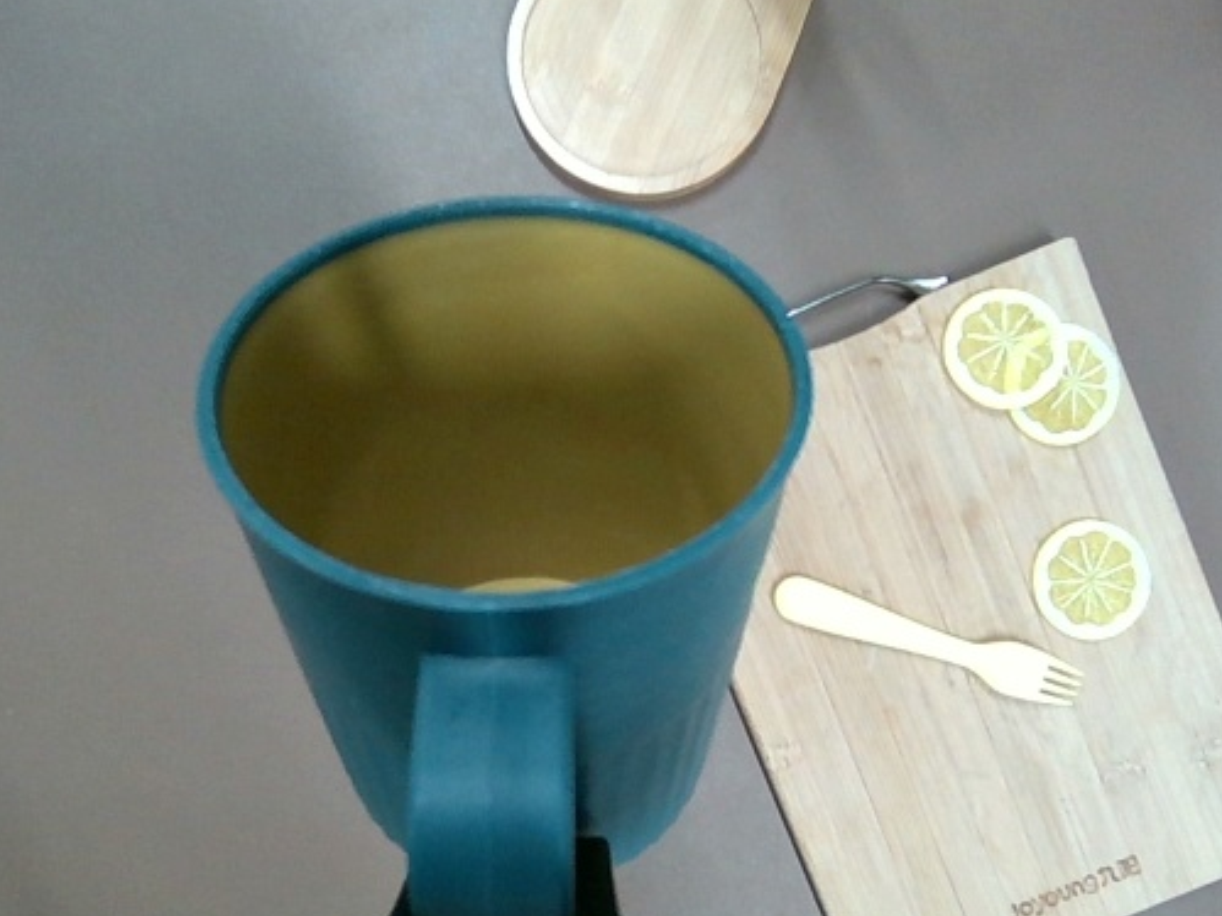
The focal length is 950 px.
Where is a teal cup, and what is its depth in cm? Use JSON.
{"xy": [505, 424], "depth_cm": 17.0}
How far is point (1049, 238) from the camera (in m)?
0.48
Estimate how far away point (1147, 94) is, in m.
0.48
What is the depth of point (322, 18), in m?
0.48
